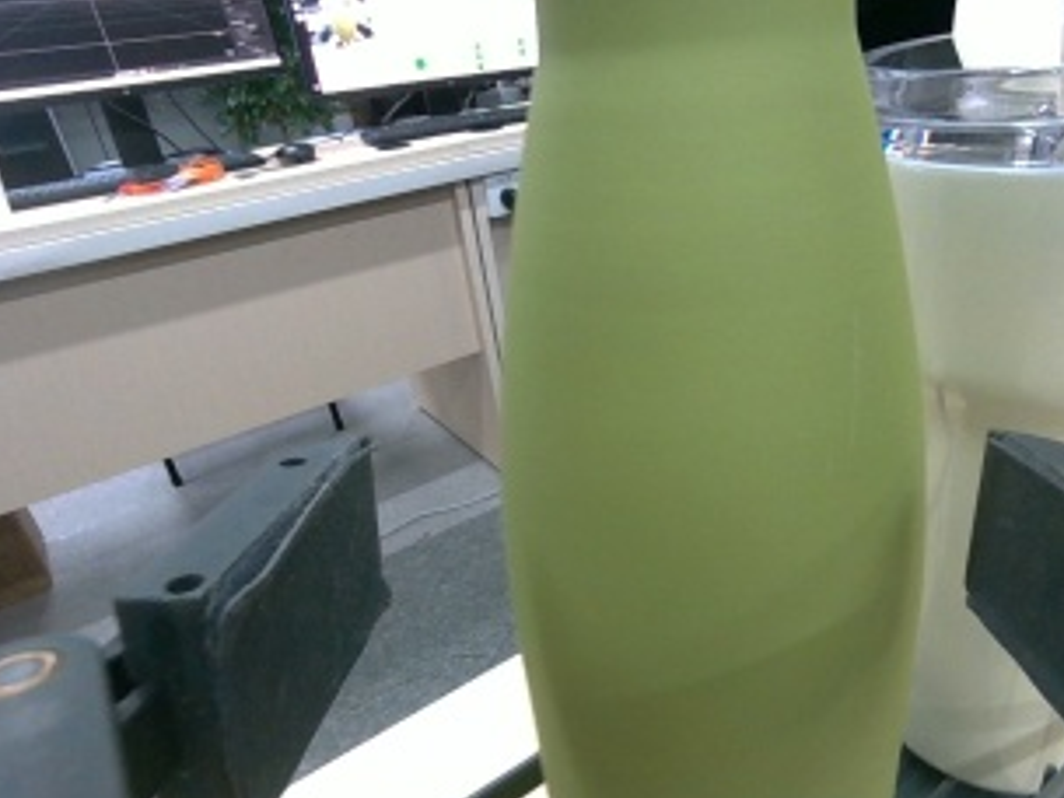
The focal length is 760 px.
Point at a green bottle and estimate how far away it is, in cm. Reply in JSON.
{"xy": [715, 449], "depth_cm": 9.6}
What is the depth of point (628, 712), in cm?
10.9
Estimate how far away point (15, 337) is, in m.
1.123
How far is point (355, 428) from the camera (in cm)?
209.3
